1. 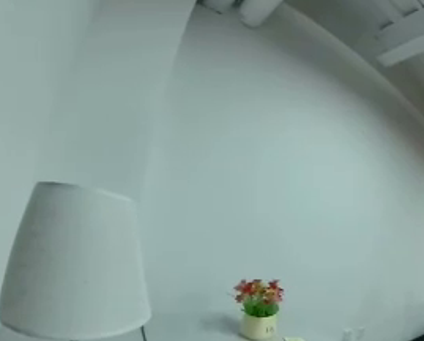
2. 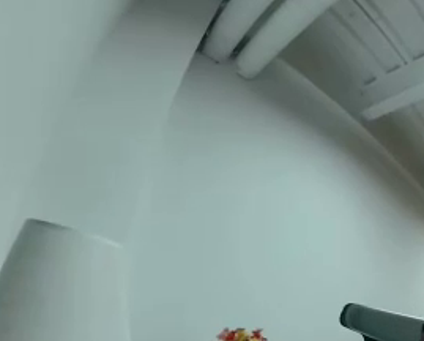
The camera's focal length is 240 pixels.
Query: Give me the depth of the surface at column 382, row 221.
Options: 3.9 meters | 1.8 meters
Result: 1.8 meters
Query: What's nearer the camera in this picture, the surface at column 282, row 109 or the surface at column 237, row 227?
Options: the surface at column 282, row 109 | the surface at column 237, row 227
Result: the surface at column 237, row 227
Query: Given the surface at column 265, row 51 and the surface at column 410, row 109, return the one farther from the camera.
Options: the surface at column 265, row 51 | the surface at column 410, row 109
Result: the surface at column 410, row 109
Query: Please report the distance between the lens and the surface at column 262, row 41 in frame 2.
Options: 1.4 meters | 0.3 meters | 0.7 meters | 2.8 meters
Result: 1.4 meters
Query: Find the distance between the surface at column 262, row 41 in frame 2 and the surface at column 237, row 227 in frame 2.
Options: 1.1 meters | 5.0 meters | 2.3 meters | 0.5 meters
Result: 1.1 meters
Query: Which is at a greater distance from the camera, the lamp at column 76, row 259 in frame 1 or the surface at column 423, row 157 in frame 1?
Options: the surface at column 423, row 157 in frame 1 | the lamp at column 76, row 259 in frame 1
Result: the surface at column 423, row 157 in frame 1
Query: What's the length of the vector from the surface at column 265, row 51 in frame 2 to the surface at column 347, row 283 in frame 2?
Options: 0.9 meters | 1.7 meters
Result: 1.7 meters
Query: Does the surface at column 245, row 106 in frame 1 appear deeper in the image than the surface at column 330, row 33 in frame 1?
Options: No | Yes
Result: No
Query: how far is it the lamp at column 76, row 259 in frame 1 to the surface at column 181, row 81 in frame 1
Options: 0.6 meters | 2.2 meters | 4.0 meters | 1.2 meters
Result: 1.2 meters
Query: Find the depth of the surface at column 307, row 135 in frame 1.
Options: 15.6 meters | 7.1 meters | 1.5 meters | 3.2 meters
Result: 1.5 meters
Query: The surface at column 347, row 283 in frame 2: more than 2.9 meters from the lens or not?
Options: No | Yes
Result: No
